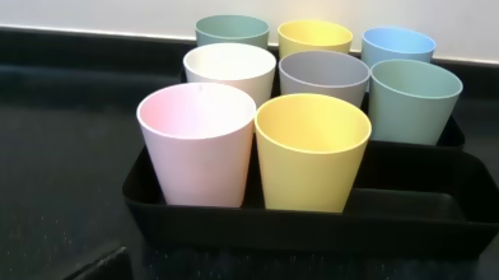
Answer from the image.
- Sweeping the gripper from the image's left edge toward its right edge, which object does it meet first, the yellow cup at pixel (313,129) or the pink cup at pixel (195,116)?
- the pink cup
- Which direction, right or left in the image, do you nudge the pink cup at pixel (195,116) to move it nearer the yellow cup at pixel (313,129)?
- right
